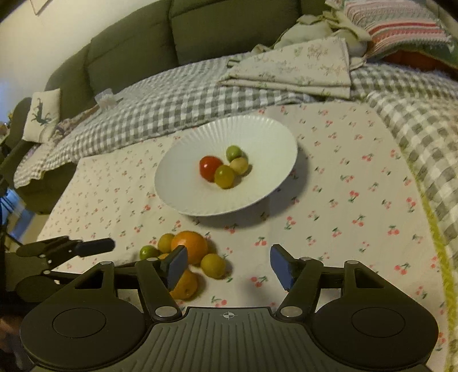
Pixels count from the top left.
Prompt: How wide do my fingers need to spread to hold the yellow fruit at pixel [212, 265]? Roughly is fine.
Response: 0.03 m

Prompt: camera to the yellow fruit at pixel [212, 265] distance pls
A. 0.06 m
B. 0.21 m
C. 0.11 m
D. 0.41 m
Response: B. 0.21 m

